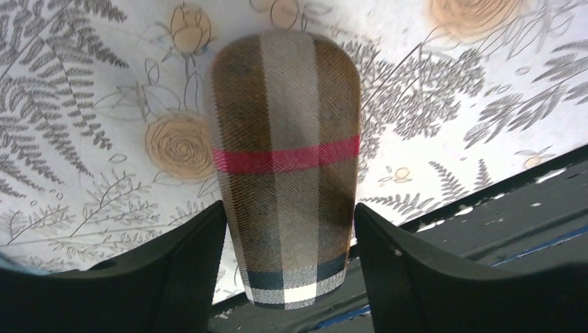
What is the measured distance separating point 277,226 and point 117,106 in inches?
3.64

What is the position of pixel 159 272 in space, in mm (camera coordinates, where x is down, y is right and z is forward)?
(26, -34, 74)

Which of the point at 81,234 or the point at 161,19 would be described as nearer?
the point at 161,19

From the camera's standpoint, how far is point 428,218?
188mm

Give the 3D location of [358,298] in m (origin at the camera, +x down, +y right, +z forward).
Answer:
(0.100, 0.049, 0.230)

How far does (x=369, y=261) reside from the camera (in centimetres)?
11.7

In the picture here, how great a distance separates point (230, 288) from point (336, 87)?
0.560 feet

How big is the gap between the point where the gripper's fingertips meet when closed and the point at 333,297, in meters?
0.116

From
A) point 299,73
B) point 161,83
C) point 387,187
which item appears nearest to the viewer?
point 299,73

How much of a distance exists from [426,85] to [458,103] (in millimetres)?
20

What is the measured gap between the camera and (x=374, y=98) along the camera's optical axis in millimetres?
140

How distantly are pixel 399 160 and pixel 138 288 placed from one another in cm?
13.5

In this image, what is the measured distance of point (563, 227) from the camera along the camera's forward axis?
0.635 ft

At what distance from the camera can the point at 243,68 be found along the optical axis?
0.105 m

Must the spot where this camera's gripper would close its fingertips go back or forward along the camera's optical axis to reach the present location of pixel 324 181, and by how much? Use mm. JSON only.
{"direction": "back", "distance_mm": 25}

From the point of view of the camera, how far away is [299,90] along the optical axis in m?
0.108

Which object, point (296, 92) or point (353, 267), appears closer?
point (296, 92)

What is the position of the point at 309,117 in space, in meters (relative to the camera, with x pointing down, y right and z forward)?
(-0.020, 0.005, 0.112)

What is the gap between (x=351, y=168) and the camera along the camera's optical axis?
13.1cm

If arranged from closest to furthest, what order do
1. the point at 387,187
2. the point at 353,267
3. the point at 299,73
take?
1. the point at 299,73
2. the point at 387,187
3. the point at 353,267

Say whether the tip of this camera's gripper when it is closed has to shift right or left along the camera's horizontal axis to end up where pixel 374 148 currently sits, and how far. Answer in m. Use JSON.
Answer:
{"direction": "right", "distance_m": 0.043}

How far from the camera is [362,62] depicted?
131 mm

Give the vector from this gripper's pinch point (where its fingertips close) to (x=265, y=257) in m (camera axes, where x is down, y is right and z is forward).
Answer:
(0.021, -0.012, -0.013)

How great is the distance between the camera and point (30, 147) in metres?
0.146

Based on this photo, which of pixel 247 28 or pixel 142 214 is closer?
pixel 247 28

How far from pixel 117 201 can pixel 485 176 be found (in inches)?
8.29

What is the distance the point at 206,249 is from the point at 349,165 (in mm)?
67
